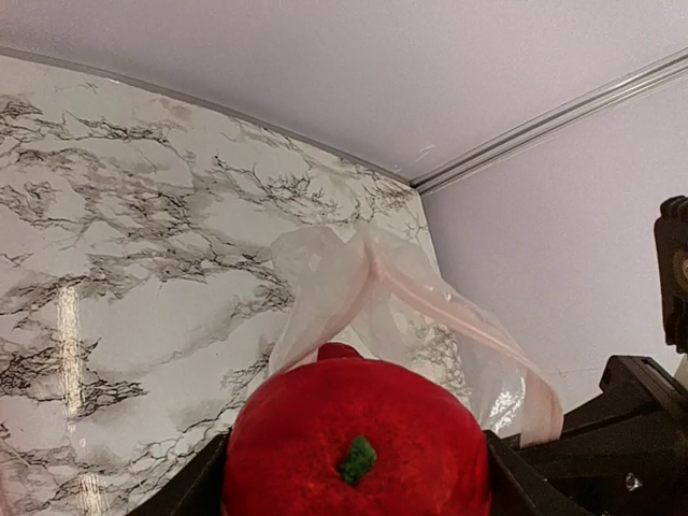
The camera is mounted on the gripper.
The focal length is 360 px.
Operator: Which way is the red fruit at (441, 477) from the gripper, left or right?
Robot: Right
